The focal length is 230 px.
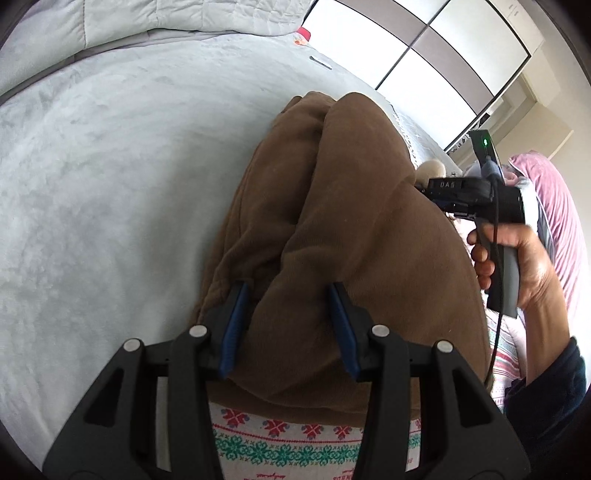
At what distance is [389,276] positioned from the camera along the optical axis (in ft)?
0.403

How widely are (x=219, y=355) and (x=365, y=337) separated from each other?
0.173ft

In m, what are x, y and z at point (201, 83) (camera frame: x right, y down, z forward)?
(-0.131, -0.230, 0.266)

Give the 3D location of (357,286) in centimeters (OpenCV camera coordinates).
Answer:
(3.7, 2.7, 11.9)

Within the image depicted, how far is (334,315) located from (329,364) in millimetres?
27

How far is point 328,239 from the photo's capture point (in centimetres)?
11.6

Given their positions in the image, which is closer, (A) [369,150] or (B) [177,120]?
(A) [369,150]

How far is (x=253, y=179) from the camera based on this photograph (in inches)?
6.05

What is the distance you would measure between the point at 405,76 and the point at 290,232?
1988mm

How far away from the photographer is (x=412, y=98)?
1.430 m

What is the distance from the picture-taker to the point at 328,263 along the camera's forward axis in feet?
0.366

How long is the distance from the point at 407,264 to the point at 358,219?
0.148 feet

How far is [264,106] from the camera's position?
11.72 inches

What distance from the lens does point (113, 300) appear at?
107 mm

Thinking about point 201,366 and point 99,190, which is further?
point 99,190

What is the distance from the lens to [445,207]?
0.292 metres

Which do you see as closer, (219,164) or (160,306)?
(160,306)

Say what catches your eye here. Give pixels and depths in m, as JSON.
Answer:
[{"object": "thick brown coat", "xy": [354, 228], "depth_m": 0.119}, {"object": "grey bed cover", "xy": [103, 177], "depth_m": 0.137}]
